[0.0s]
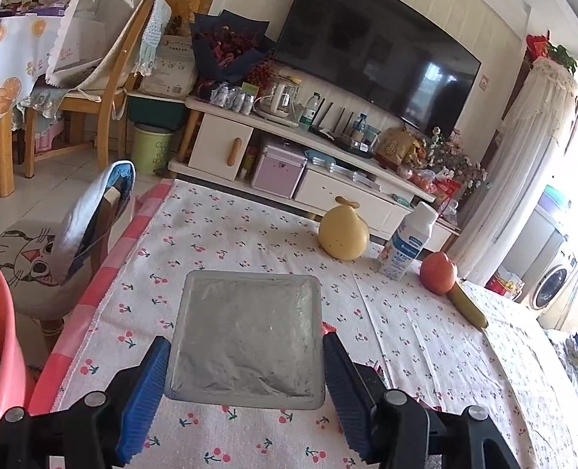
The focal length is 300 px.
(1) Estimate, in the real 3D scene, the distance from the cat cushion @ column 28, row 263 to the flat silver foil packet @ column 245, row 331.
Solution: approximately 53.8 cm
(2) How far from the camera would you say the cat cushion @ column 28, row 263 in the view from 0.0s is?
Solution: approximately 39.2 cm
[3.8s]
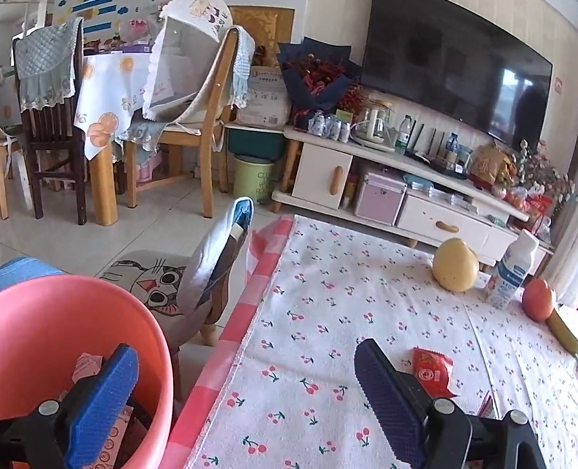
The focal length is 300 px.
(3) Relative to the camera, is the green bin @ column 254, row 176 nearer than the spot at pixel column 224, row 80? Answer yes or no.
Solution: no
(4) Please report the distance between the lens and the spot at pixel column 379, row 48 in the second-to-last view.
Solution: approximately 139.2 cm
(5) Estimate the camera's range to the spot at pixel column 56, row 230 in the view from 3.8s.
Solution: approximately 107.2 cm
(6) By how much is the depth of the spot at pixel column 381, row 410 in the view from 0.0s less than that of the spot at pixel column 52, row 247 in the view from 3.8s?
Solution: 90.4 cm
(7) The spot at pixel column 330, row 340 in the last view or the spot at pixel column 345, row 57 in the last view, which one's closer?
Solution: the spot at pixel column 330, row 340 in the last view
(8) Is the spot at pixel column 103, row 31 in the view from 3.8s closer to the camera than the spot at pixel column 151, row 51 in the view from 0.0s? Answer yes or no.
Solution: no
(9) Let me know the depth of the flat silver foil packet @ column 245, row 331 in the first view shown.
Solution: approximately 11.7 cm
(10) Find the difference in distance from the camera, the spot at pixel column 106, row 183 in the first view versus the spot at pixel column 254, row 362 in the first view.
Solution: approximately 24.2 cm
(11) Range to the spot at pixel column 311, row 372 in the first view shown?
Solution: approximately 10.8 cm
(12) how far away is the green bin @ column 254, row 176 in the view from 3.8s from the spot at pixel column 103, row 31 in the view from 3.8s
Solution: approximately 159.7 cm
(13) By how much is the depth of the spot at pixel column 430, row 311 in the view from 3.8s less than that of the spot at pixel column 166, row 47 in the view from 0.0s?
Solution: 83.7 cm
